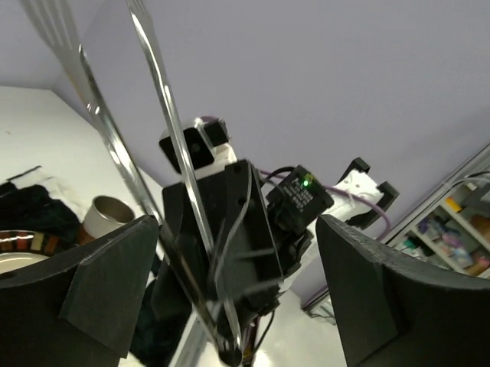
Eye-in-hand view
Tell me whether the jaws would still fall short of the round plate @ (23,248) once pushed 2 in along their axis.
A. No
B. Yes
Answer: B
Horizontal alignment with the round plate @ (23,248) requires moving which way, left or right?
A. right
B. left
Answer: B
